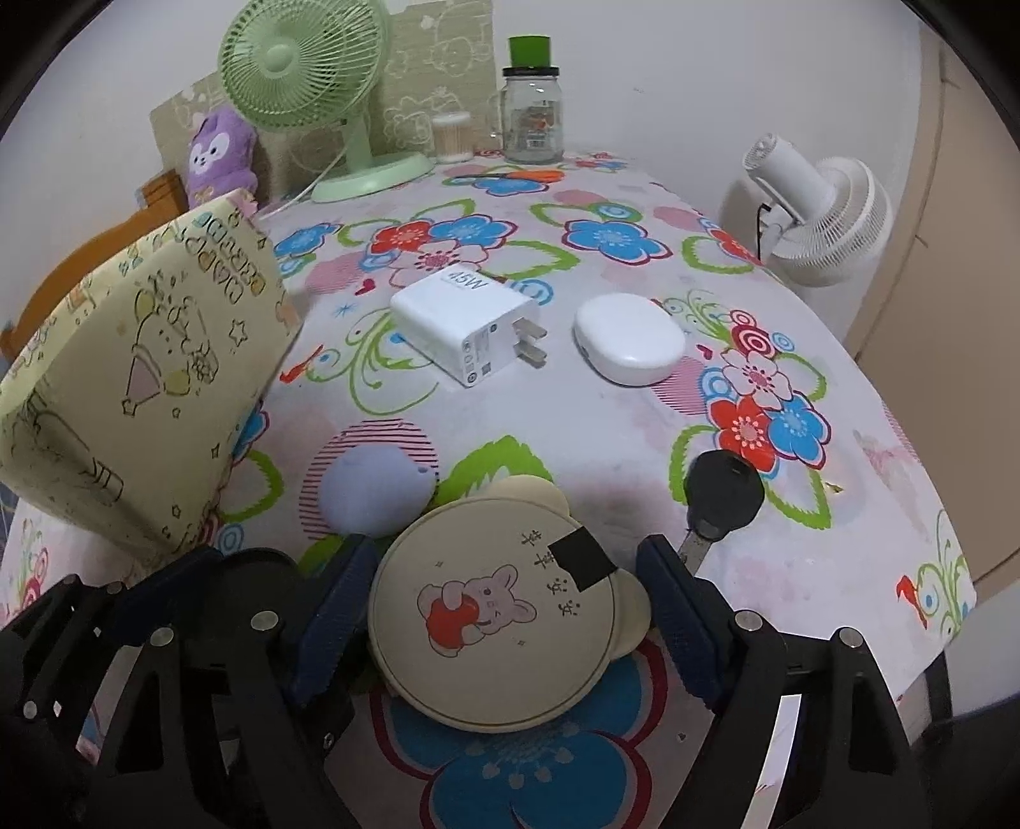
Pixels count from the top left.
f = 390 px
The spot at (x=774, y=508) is 0.0cm above the table.
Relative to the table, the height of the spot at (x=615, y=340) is 1.6cm.
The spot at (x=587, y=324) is 1.6cm above the table.
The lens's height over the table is 11.9cm.
